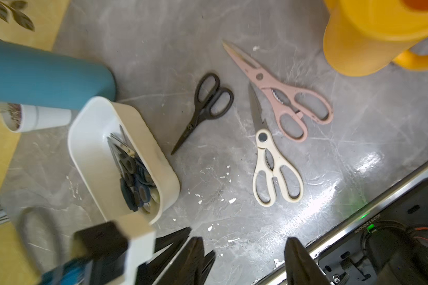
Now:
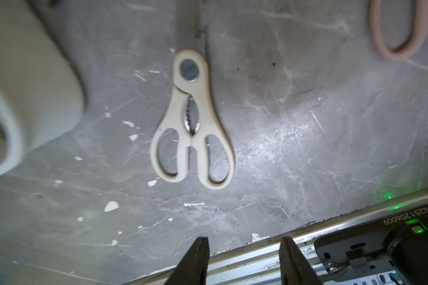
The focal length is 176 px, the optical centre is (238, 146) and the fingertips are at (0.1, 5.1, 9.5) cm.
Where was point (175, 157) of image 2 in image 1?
[220, 209]
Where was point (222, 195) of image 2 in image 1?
[248, 230]
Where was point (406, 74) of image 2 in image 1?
[317, 144]
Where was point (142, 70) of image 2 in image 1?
[203, 169]
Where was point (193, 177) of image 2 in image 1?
[231, 220]
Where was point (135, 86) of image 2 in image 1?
[200, 176]
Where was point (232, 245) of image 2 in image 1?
[264, 273]
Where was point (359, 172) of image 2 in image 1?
[322, 199]
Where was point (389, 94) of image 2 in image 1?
[314, 153]
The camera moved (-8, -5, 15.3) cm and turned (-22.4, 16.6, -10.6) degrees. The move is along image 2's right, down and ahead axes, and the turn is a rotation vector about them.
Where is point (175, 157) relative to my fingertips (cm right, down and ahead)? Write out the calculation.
Match in image 1: (220, 209)
Lens distortion: small, but non-square pixels can throw off triangulation
Estimated depth ≈ 19.4 cm
Right of the camera ≈ -7.1 cm
Down from the camera ≈ 1.1 cm
From the fingertips = (right, down, depth) - fingertips = (-7.1, 1.1, 19.4) - (0.1, 5.1, 9.5) = (-7.2, -4.0, 9.9) cm
Is that point where the fingertips would close? no
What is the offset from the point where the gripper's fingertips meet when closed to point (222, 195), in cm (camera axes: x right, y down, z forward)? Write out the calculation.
Match in image 1: (248, 230)
Lens distortion: small, but non-square pixels can throw off triangulation
Estimated depth ≈ 20.8 cm
Right of the camera ≈ -1.9 cm
Down from the camera ≈ 5.4 cm
From the fingertips = (right, down, depth) - fingertips = (-1.9, 5.4, 20.8) - (0.1, 5.1, 9.5) = (-2.0, 0.3, 11.3) cm
Is that point where the fingertips would close? no
